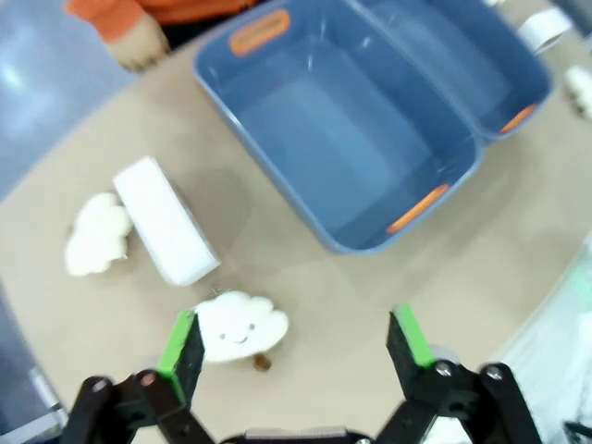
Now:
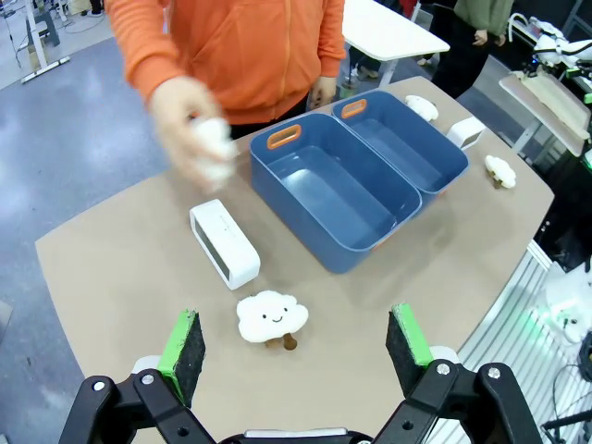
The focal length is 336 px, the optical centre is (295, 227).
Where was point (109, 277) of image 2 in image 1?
[51, 266]
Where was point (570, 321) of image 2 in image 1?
out of view
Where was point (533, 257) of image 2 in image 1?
out of view
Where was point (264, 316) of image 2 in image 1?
[222, 337]
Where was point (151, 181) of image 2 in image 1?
[88, 123]
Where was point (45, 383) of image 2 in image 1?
hidden
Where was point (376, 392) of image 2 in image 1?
[373, 417]
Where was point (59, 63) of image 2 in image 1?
out of view
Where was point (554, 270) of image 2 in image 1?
out of view
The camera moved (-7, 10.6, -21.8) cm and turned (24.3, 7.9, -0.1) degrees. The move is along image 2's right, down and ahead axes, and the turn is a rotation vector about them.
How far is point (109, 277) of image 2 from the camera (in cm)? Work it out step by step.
Same point in image 1: (51, 266)
Lens distortion: too large to triangulate
Depth ≈ 48.1 cm
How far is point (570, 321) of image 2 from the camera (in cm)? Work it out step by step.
Same point in image 1: out of view, so can't triangulate
Depth ≈ 68.0 cm
